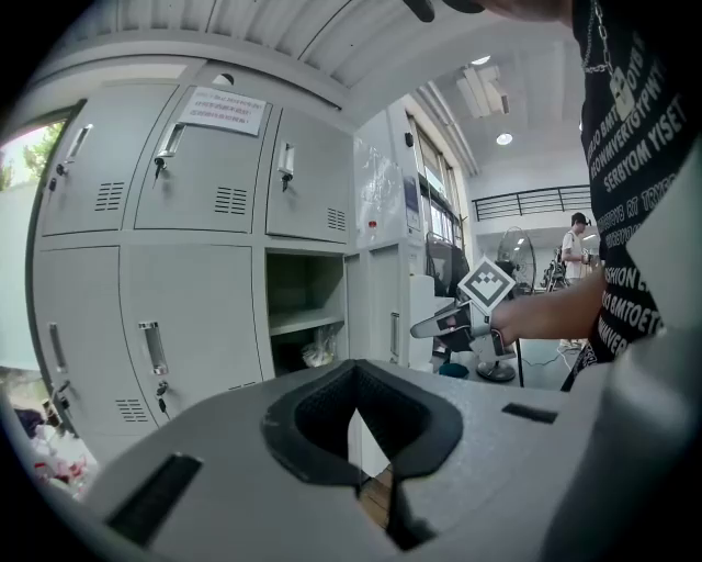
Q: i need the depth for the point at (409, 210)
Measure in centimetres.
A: 163.6 centimetres or so.
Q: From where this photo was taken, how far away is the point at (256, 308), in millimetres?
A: The depth is 346 millimetres.
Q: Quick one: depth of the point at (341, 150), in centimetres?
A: Around 50.5 centimetres.
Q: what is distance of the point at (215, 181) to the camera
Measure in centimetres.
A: I'd say 27.6 centimetres.
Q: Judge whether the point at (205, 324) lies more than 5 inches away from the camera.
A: yes
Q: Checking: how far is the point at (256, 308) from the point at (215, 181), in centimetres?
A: Looks like 30.8 centimetres.
